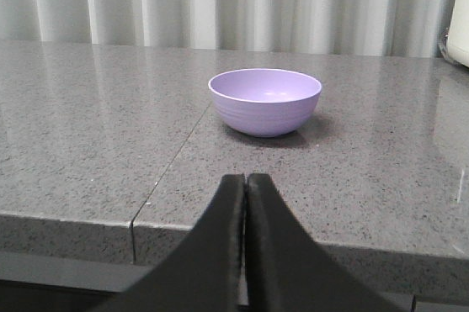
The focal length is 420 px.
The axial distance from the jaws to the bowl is 11.7 inches.
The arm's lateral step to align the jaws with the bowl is 0.8 inches right.
